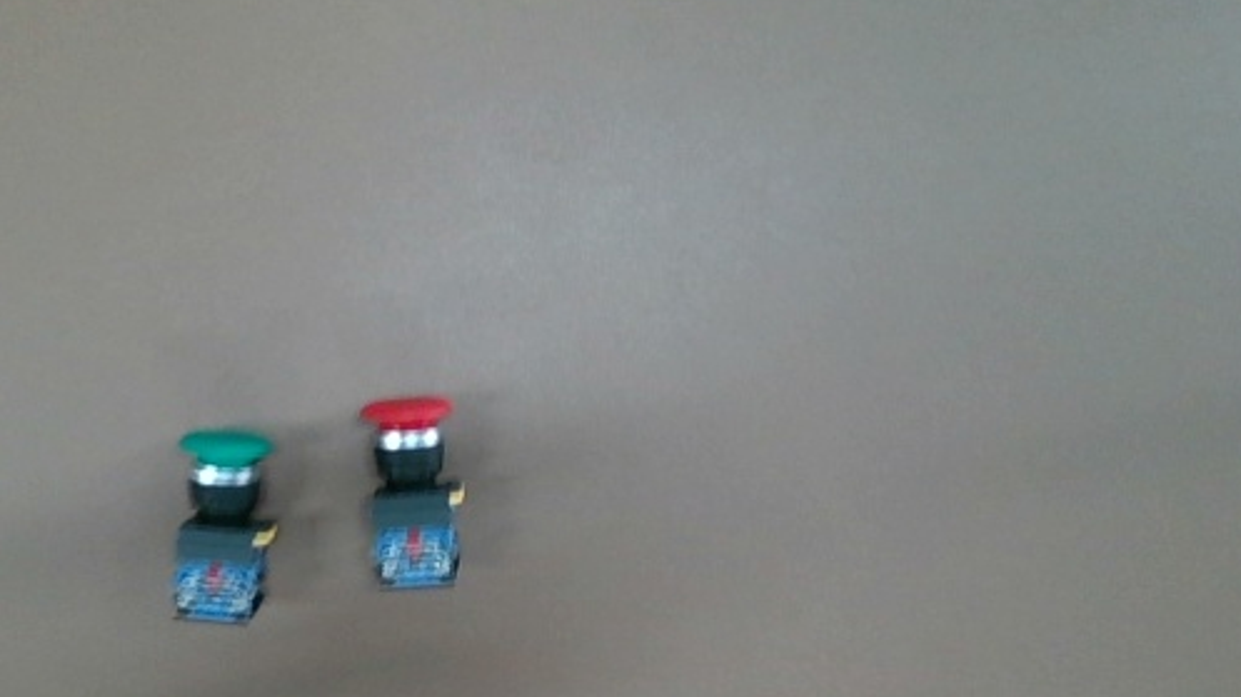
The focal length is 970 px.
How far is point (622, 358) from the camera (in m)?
0.428
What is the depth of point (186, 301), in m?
0.419
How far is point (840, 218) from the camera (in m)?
0.422
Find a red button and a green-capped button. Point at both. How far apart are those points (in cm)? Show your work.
Red button: at (403, 410), depth ≈ 40.6 cm
Green-capped button: at (218, 448), depth ≈ 40.1 cm
Difference across the image ≈ 7.8 cm
Depth difference = 40.6 - 40.1 = 0.5 cm
Total distance = sqrt(difference across the image^2 + depth difference^2) = sqrt(7.8^2 + 0.5^2) = 7.8 cm
